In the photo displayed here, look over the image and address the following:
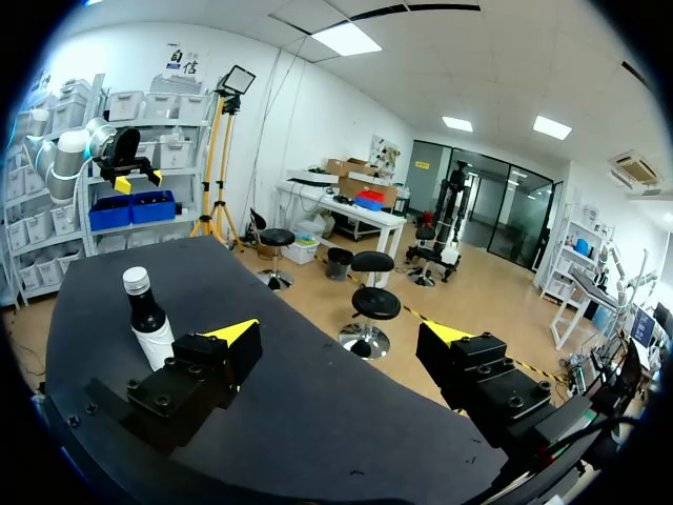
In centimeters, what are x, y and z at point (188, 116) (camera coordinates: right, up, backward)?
(-124.8, 108.3, -124.4)

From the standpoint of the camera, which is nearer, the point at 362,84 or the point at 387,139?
the point at 362,84

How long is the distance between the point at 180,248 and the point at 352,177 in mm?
2745

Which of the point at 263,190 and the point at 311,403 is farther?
the point at 263,190

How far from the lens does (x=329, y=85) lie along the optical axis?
2.634 m

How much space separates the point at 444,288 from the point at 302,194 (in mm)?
1976

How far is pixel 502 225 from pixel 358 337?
15.298ft

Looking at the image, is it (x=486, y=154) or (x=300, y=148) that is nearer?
(x=300, y=148)

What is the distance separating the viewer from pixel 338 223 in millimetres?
3529

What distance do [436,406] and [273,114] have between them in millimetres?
2926

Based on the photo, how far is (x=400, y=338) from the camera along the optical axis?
158.0 cm

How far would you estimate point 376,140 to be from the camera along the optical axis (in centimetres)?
398.4

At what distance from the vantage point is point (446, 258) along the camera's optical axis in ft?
8.739

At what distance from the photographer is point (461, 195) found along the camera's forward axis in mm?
2754

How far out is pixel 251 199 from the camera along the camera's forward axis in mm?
2538

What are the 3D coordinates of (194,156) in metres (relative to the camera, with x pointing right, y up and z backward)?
(-1.449, 0.910, -1.686)

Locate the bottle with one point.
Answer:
[146,319]

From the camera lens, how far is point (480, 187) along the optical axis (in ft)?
14.334
